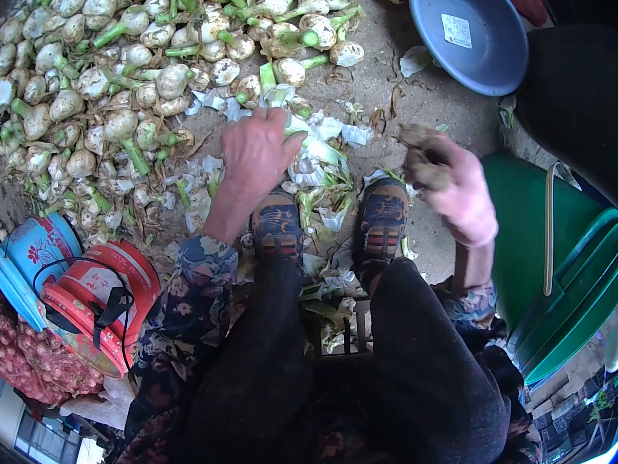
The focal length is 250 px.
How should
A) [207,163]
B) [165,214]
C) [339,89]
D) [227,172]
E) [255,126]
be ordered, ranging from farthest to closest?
1. [165,214]
2. [207,163]
3. [339,89]
4. [227,172]
5. [255,126]

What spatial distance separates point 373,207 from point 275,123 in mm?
234

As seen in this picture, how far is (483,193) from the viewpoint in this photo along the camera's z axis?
191mm

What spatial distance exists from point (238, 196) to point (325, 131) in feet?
0.601

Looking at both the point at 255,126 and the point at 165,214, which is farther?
the point at 165,214

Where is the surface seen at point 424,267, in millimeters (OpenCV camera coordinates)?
(272, 81, 533)

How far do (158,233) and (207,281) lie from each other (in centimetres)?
29.4

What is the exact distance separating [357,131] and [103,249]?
55.3 cm

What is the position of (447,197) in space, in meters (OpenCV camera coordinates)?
(0.119, -0.030, 0.188)

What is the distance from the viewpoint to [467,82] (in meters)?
0.254

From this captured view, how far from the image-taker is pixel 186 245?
255 millimetres

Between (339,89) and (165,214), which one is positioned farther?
(165,214)

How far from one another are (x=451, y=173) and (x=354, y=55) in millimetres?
218

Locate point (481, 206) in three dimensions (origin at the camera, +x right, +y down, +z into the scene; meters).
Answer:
(0.160, -0.025, 0.190)

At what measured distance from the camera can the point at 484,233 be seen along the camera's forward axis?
0.202 m

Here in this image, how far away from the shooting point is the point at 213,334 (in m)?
0.248

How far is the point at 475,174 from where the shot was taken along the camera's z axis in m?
0.189

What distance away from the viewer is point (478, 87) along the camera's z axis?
25.2 cm

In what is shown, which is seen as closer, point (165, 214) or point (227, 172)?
point (227, 172)

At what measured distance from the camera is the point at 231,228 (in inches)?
10.13

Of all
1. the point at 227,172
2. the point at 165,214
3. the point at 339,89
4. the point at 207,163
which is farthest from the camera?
the point at 165,214

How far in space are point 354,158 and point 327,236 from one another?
159 millimetres

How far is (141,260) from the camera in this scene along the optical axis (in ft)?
1.546
